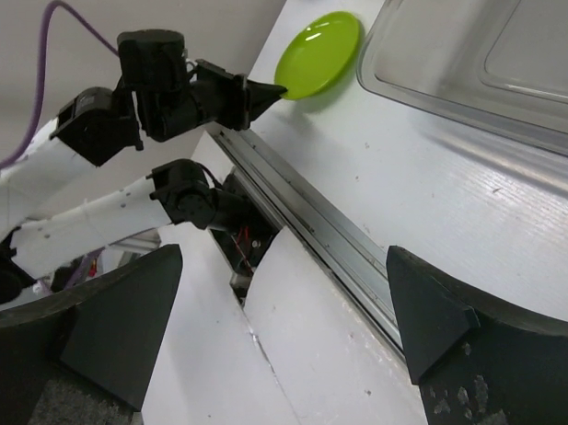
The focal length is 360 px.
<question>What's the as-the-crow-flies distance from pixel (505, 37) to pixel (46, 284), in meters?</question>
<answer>It comes to 1.483 meters.</answer>
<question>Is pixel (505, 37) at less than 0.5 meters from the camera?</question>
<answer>yes</answer>
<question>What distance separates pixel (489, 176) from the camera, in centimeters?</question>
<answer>I'd say 30.8 centimeters.</answer>
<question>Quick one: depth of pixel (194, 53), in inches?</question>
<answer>It's about 28.1 inches away.</answer>
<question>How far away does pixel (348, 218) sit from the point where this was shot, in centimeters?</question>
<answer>42.7 centimeters or so.</answer>
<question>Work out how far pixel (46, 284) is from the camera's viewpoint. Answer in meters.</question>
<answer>1.292 meters.</answer>
